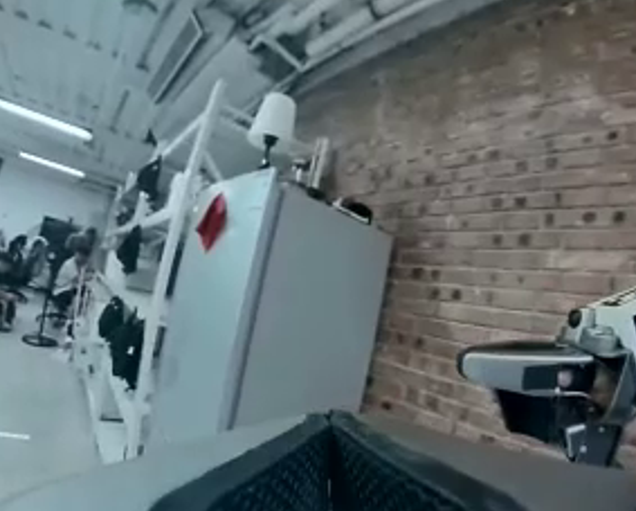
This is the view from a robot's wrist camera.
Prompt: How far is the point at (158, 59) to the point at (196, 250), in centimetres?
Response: roughly 239.6 cm

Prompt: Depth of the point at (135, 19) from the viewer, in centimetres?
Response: It's 203.7 cm away.

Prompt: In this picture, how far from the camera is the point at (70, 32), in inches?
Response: Estimated at 86.2 in.

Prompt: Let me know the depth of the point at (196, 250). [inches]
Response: Roughly 42.8 in.

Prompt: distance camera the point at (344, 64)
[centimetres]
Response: The camera is 179.7 cm from the point at (344, 64).

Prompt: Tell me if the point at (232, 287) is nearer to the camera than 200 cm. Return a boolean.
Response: True

